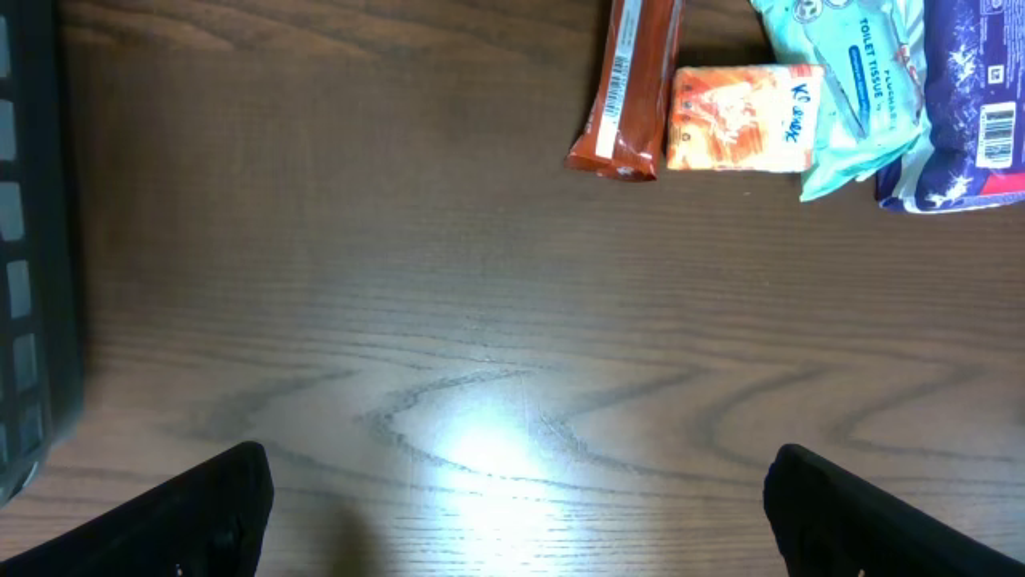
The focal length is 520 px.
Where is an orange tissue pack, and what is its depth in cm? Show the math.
Location: (745, 106)
Endpoints: (669, 114), (815, 119)
Apparent span = √((815 − 669)² + (119 − 114)²) = 146 px
Real span ≈ 7.6 cm
Distance from the camera = focal length × real span ÷ apparent span = 520 × 7.6 ÷ 146 = 27.1 cm
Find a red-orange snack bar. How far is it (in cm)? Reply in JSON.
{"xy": [617, 146], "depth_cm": 28.3}
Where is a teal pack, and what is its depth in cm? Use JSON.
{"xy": [844, 34], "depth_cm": 26.3}
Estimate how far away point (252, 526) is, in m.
0.09
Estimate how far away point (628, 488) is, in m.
0.34
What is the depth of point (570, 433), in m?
0.33
